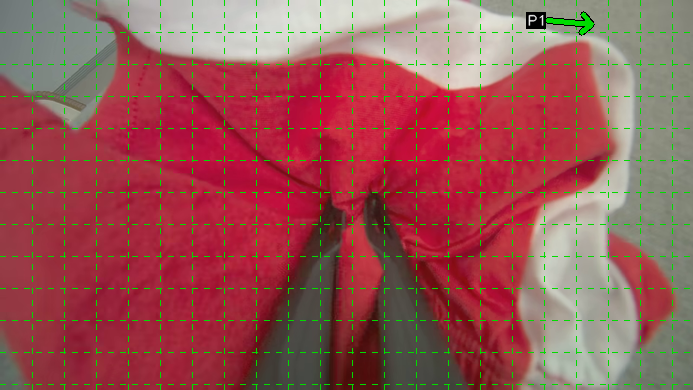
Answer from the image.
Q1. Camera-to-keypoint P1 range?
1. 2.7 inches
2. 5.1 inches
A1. 2. 5.1 inches

